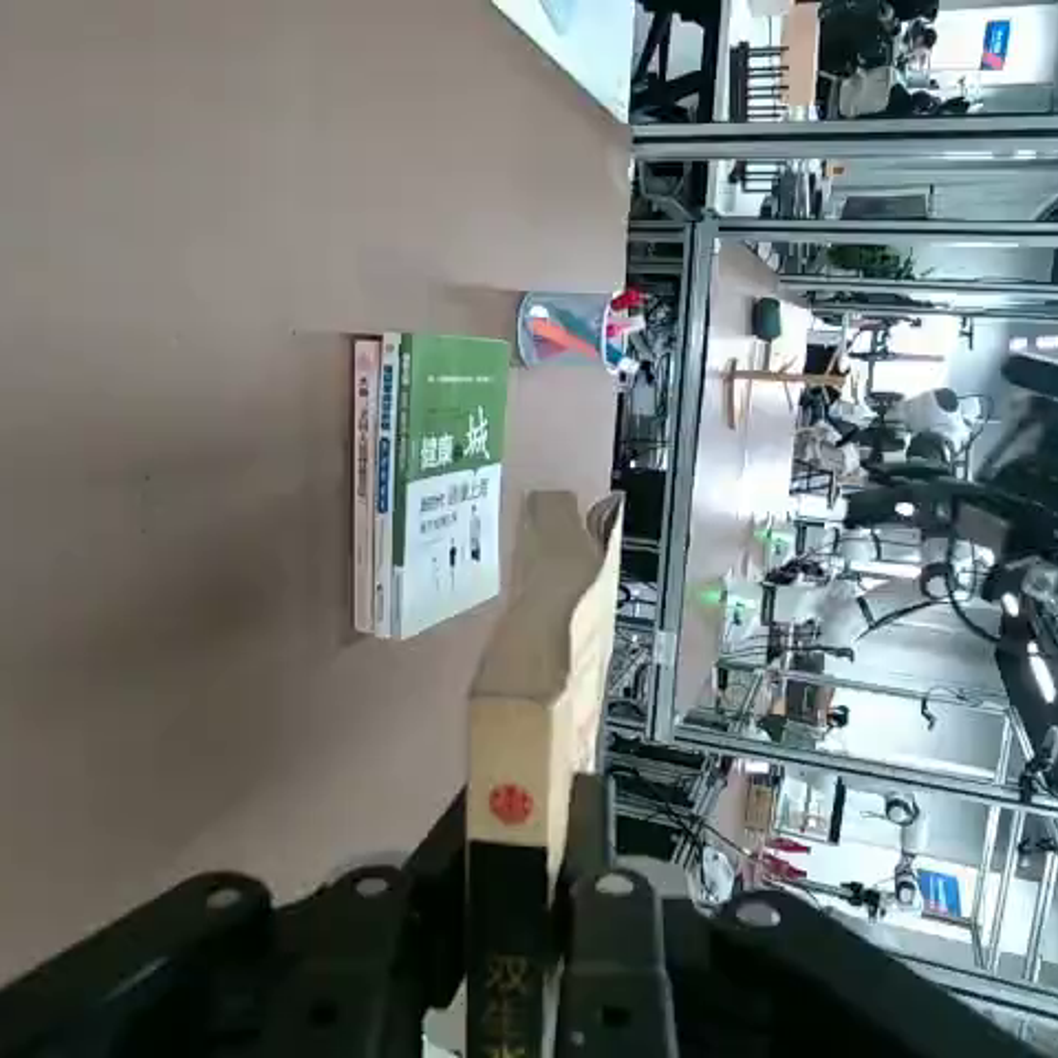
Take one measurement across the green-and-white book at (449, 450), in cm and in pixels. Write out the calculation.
Physical size ≈ 23.3 cm
Edges: (443, 618), (454, 338)
Apparent size = √((454 - 443)² + (618 - 338)²) = 280 px
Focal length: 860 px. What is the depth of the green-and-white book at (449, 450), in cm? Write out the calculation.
Distance = focal length × physical size / apparent size = 860 × 23.3 / 280 = 71.6 cm
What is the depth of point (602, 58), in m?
1.05
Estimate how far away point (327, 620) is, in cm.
64.5
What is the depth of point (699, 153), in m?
1.14
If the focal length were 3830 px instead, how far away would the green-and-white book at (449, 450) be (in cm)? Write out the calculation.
Distance = focal length × physical size / apparent size = 3830 × 23.3 / 280 = 318.7 cm
